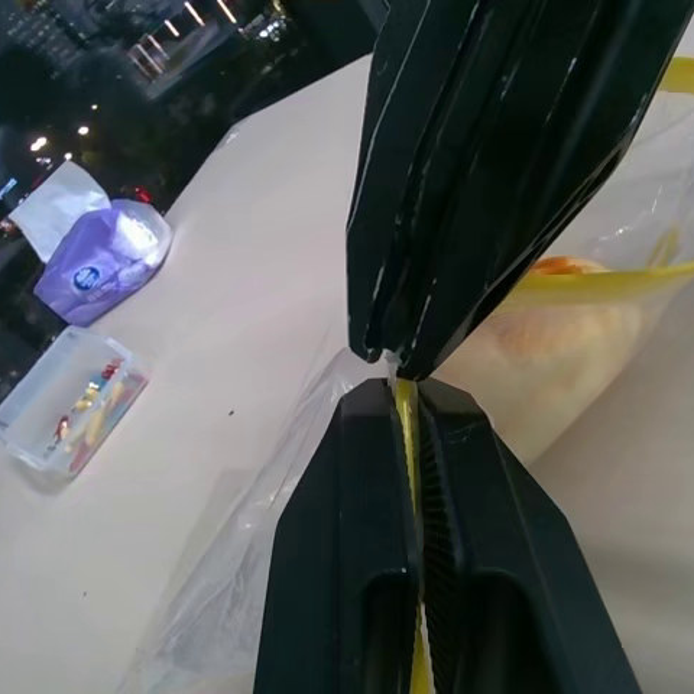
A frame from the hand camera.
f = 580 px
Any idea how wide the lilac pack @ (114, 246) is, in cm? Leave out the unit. 8.5
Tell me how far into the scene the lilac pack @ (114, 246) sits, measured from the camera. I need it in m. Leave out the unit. 0.551
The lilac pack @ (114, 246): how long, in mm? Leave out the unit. 138
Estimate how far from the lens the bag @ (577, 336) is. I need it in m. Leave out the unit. 0.164
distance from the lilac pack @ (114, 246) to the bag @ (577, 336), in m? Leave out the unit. 0.492
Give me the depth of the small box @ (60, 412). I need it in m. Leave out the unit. 0.455
